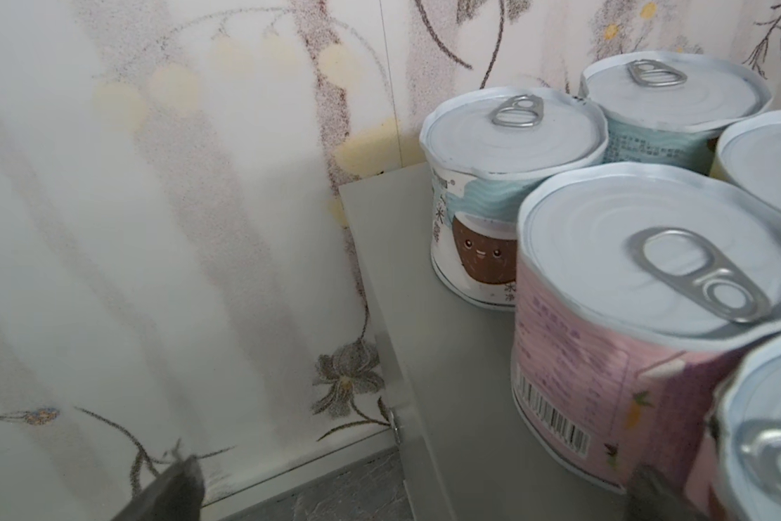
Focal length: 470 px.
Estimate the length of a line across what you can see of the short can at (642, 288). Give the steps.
Physical size ≈ 9.3 cm
Edge pixels: (535, 434), (721, 183)
Size in pixels = √((721 − 535)² + (434 − 183)²) = 312 px
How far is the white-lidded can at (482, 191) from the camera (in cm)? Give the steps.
Physical size ≈ 9.1 cm
Edge pixels: (435, 270), (544, 88)
Size in pixels = √((544 − 435)² + (270 − 88)²) = 212 px
Depth = focal length × physical size / size in pixels = 470 × 9.1 / 212 = 20.2 cm
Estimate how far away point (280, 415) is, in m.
0.510
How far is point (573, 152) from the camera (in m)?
0.173
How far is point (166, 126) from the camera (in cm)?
34.0
